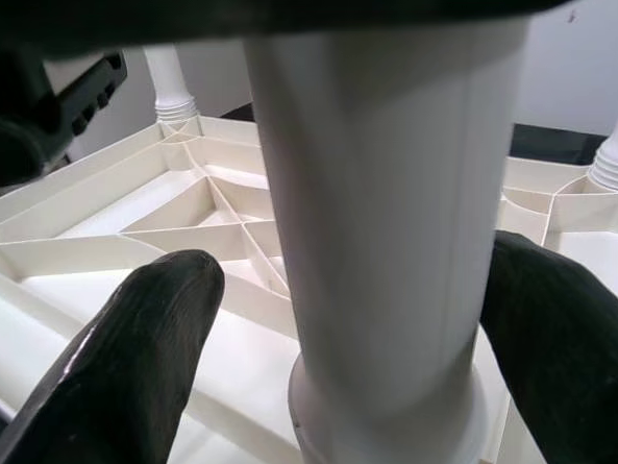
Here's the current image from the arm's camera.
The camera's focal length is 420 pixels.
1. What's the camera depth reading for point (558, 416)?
0.065 m
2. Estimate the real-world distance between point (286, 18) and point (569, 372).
0.063 m
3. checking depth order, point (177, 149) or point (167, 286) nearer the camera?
Point (167, 286)
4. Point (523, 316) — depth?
0.072 m
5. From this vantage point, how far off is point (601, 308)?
0.063 m
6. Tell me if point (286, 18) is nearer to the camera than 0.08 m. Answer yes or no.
Yes
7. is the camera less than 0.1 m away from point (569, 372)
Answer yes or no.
Yes
